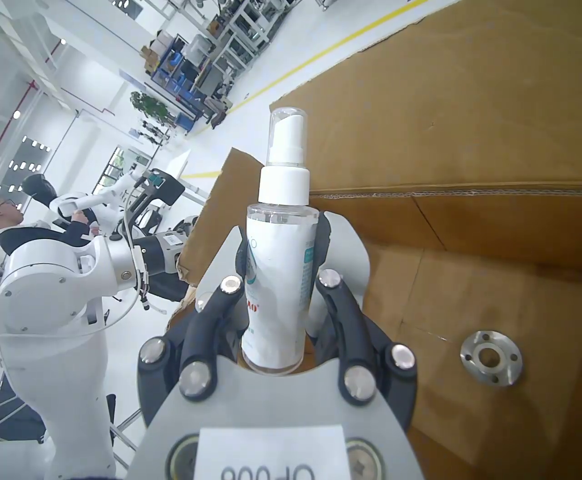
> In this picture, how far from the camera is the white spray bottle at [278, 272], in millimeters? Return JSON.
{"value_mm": 114}
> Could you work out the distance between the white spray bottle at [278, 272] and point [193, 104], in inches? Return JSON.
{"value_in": 267.4}
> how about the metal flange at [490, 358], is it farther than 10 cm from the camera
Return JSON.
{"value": true}
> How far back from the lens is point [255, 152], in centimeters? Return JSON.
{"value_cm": 247.0}
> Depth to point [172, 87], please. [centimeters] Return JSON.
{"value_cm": 545.9}
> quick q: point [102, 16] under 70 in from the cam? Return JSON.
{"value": false}
